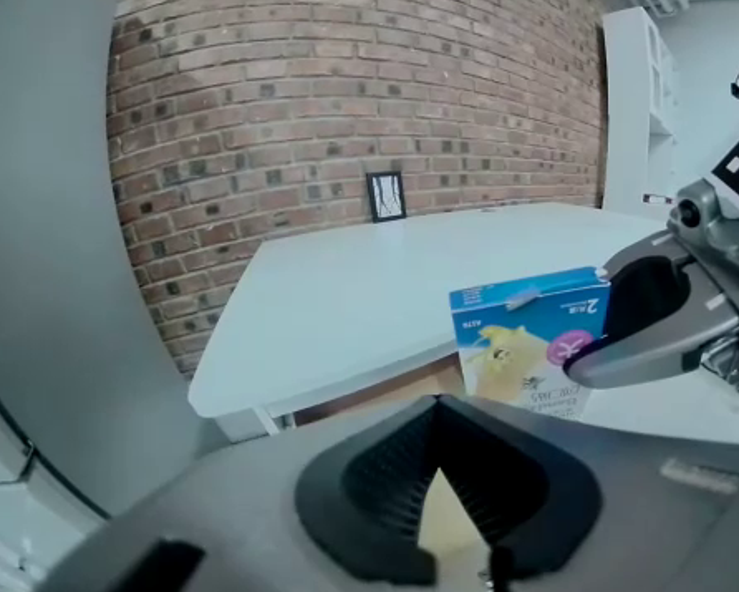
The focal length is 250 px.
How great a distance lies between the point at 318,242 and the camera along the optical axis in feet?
2.015

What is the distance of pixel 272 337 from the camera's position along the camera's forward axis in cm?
26.1

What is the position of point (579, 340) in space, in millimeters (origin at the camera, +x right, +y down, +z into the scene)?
(116, 28, 109)

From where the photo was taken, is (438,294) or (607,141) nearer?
(438,294)

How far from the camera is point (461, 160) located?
77.1cm

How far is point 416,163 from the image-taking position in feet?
2.420

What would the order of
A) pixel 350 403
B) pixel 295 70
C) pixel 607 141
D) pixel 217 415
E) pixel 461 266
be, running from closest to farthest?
1. pixel 217 415
2. pixel 461 266
3. pixel 350 403
4. pixel 295 70
5. pixel 607 141

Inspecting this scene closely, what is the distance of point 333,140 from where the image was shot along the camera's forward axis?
64.9 cm

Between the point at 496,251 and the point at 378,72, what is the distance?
25.60 inches

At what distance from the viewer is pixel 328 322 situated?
272mm

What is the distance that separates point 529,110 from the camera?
744mm

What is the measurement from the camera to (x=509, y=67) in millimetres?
646

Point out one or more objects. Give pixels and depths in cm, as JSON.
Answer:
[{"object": "box", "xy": [532, 342], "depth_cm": 11.7}]

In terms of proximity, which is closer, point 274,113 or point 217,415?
point 217,415

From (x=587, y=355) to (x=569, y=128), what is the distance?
1405 millimetres

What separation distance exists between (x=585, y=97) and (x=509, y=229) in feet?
3.945

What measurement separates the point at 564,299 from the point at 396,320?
0.170 meters

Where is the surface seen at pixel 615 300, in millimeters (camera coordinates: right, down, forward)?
(170, 7, 123)
